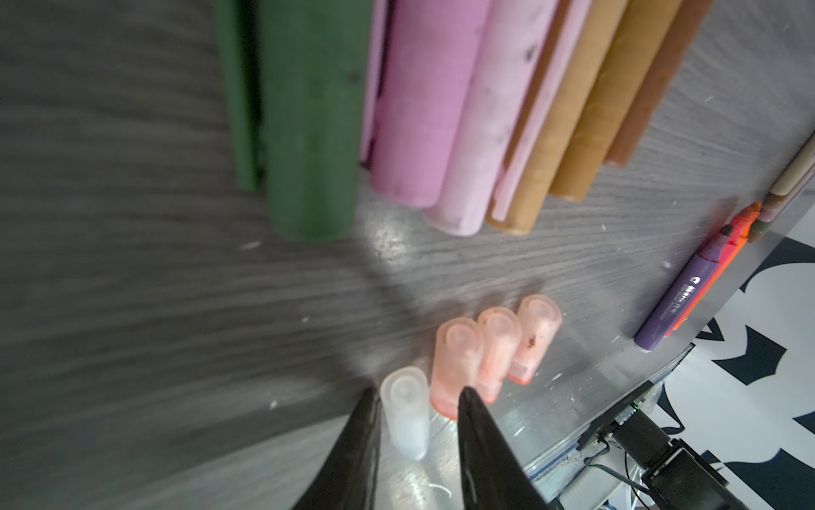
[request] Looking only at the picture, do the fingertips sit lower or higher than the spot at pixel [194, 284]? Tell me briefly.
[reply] The fingertips are lower in the picture.
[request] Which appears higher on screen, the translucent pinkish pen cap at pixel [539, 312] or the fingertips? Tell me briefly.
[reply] The translucent pinkish pen cap at pixel [539, 312] is higher in the image.
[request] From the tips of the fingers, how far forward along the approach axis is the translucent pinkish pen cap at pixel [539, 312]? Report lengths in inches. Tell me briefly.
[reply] 1.0 inches ahead.
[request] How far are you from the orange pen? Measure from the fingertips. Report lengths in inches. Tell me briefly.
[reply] 10.6 inches.
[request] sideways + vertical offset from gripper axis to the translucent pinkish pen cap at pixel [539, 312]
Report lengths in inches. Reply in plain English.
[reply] 1.9 inches to the right and 0.7 inches up, then it's aligned.
